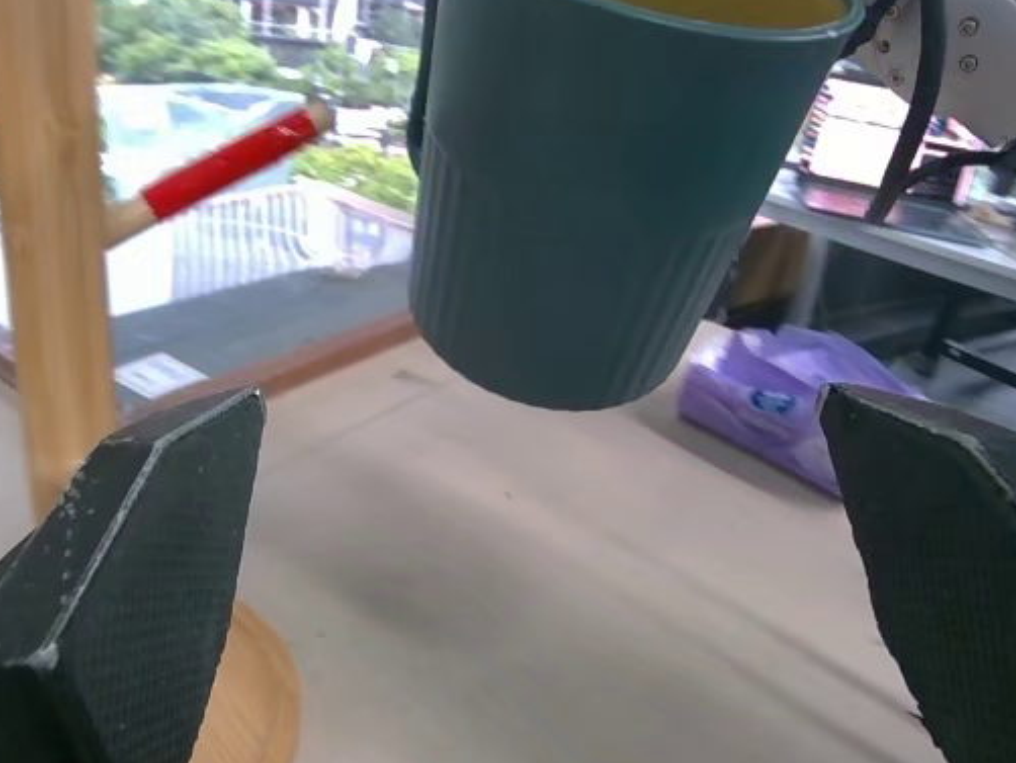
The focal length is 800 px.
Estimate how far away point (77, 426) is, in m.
0.21
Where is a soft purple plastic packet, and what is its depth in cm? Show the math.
Location: (751, 383)
Edge pixels: (764, 459), (828, 332)
Apparent span = sqrt((828 - 764)^2 + (459 - 332)^2) = 142 px
Real span ≈ 8.8 cm
Distance = focal length * real span / apparent span = 800 * 8.8 / 142 = 49.6 cm
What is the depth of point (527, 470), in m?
0.47
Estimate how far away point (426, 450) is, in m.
0.47
